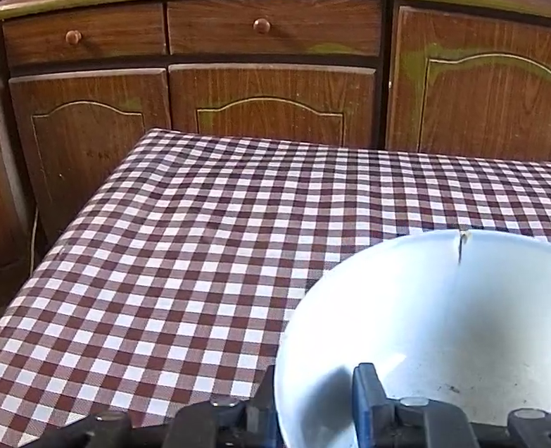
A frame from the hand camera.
In this picture, how far from the camera is the checked table located at (200,256)? Reply in plain English. If something is missing from the image, reply "None".
Close to 0.544m.

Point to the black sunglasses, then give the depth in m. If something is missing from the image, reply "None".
None

From the camera, how far is pixel (356,398)? Reply in plain English.
I'd say 0.126m.

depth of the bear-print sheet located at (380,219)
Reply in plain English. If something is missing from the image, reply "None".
None

What distance separates pixel (445,125) from pixel (469,22)? Reply in plain English.
Estimated: 0.178m.

